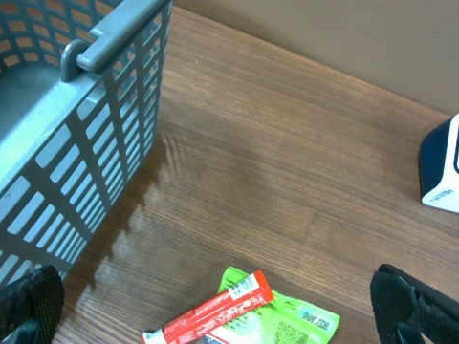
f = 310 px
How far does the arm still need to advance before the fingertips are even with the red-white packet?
Approx. 173 mm.
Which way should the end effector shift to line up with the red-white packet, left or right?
Right, that's it.
